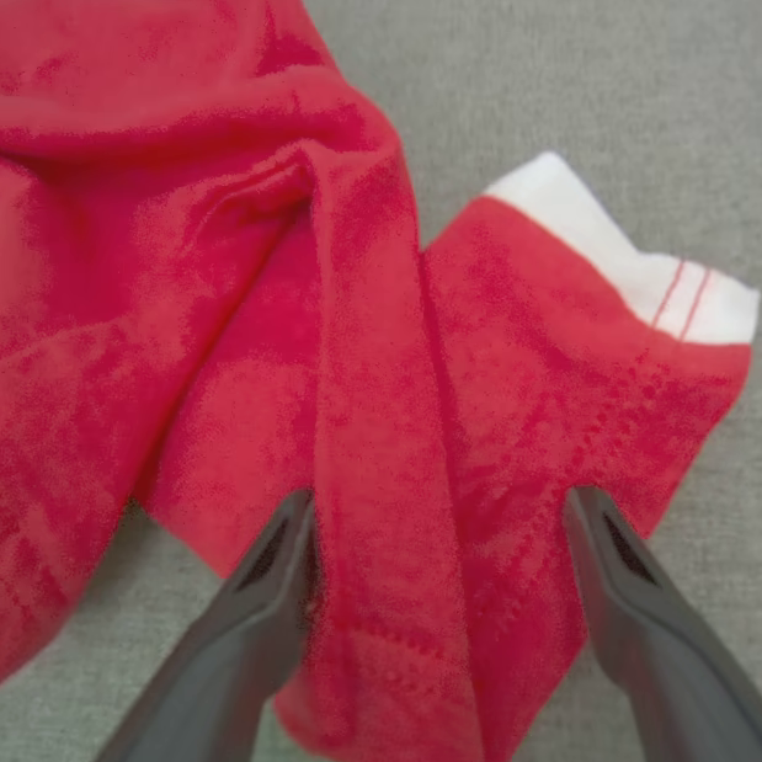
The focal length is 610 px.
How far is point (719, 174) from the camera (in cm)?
14.0
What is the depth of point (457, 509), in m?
0.10
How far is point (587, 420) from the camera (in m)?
0.10
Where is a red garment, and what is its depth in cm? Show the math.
Location: (140, 315)
Endpoints: (22, 664), (360, 95)
Span in the image = √((360 − 22)² + (664 − 95)²) = 662 px
True span ≈ 11.4 cm
Depth = focal length × true span ÷ span in the image = 610 × 11.4 ÷ 662 = 10.5 cm
